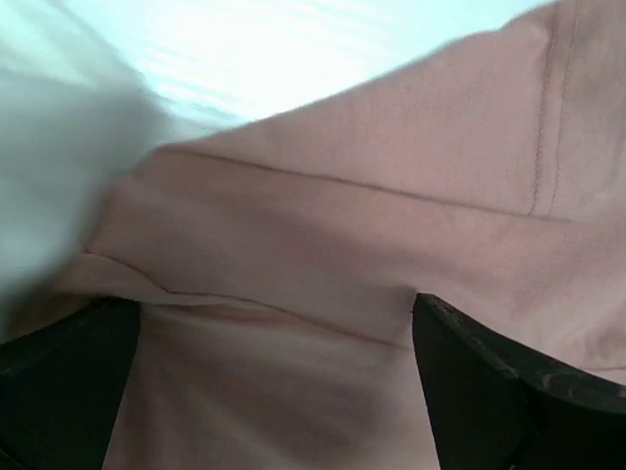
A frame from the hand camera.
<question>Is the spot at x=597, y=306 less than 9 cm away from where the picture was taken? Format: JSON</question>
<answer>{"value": false}</answer>
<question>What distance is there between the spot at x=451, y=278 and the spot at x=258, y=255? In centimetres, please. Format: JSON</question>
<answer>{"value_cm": 7}</answer>
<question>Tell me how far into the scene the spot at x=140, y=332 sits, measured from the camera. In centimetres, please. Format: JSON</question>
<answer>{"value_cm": 15}</answer>
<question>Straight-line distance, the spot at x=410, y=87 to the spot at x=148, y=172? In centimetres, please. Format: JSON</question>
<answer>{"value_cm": 8}</answer>
